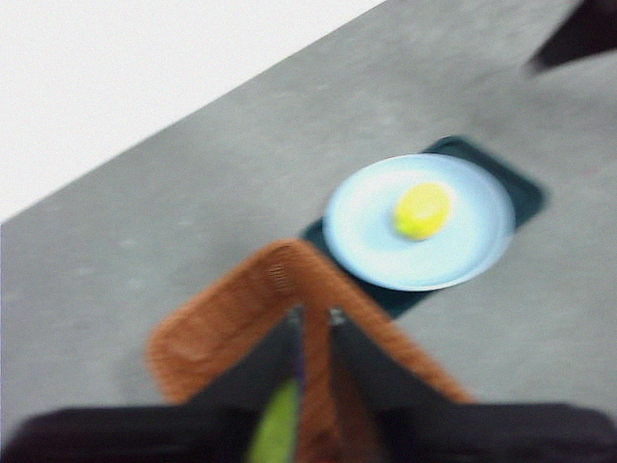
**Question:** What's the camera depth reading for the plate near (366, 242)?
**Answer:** 52.3 centimeters

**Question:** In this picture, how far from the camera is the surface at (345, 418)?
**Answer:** 10.2 centimeters

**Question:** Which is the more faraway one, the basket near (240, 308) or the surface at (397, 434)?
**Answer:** the basket near (240, 308)

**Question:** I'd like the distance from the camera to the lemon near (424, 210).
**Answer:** 47.5 centimeters

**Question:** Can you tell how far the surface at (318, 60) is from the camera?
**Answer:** 79.3 centimeters

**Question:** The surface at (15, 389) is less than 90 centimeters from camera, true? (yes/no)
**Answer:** yes

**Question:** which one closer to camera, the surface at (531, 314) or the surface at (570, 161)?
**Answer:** the surface at (531, 314)

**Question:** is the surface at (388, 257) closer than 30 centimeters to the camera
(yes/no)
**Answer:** no

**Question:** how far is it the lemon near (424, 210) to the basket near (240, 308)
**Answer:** 22.7 centimeters

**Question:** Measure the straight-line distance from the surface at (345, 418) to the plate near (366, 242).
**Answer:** 42.5 centimeters

